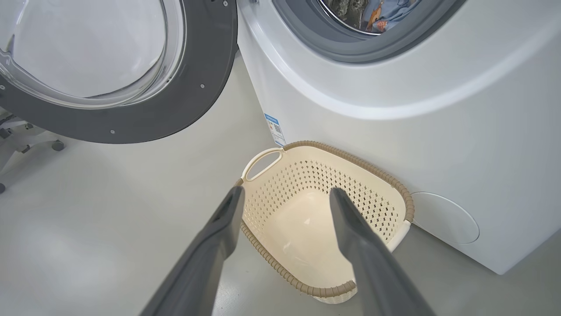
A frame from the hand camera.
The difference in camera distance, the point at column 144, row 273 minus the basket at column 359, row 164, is 0.090 m.
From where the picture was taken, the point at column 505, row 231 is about 0.236 m away.
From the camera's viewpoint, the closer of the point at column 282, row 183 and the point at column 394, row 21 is the point at column 394, row 21.
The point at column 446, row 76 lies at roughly 0.211 m from the camera.
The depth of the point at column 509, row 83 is 0.164 m.
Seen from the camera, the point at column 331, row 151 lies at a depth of 0.407 m.
